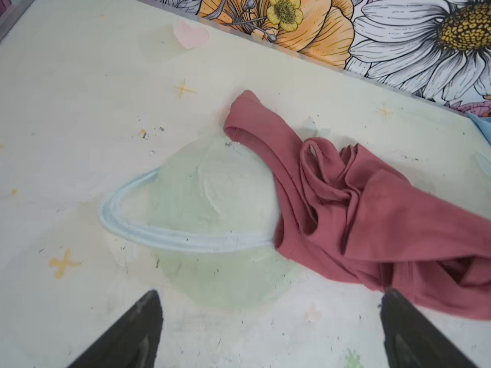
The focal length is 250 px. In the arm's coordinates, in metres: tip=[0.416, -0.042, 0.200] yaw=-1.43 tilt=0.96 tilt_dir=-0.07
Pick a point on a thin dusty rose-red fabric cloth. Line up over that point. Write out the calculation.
Thin dusty rose-red fabric cloth: at (361, 227)
Where the gripper would land: (217, 303)
Offset right in the image ≈ 0.145 m
Offset up in the image ≈ 0.067 m
Image right, in the arm's axes = (cos(yaw), sin(yaw)) = (cos(-1.43), sin(-1.43)) = (0.140, -0.990)
Image up, in the arm's axes = (-sin(yaw), cos(yaw)) = (0.990, 0.140)
Move = offset right × image right + offset up × image up = 0.145 × (0.140, -0.990) + 0.067 × (0.990, 0.140) = (0.087, -0.134) m
Target = tip + move = (0.416, -0.042) + (0.087, -0.134) = (0.503, -0.176) m
Distance to move = √(0.087² + (-0.134)²) = 0.160 m
Lined up before moving (within 0.02 m)? 0.160 ≥ 0.02, so no
